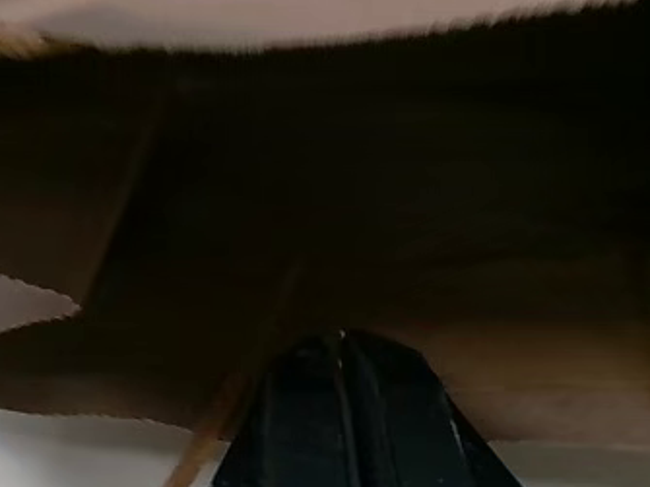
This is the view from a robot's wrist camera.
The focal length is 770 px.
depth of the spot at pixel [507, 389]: 94 millimetres
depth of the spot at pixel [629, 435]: 94 millimetres
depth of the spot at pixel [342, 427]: 74 millimetres
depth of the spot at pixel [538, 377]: 95 millimetres
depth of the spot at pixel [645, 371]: 99 millimetres
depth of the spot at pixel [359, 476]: 70 millimetres
